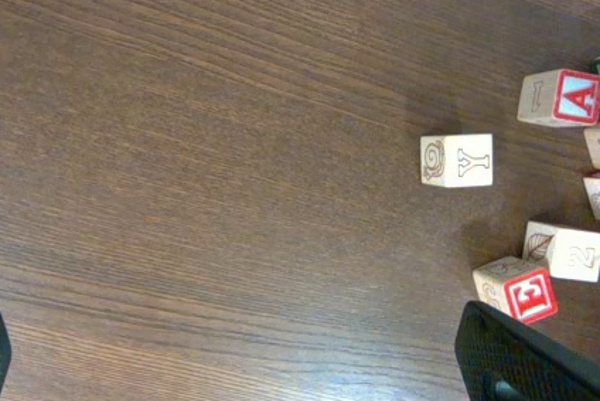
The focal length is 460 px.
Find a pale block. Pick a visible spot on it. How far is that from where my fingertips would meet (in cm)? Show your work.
Where the fingertips would meet: pixel (231, 330), depth ~ 9.5 cm
Pale block: pixel (563, 247), depth ~ 27.8 cm
Forward = object depth - fingertip depth = 27.8 - 9.5 = 18.3 cm
Right of the fingertips ~ 20.1 cm
Down from the fingertips ~ 1.5 cm
Total distance = sqrt(forward**2 + right**2 + down**2) = sqrt(18.3**2 + 20.1**2 + 1.5**2) = 27.2 cm
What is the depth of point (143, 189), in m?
0.279
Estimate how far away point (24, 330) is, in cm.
27.5
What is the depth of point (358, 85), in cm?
29.0
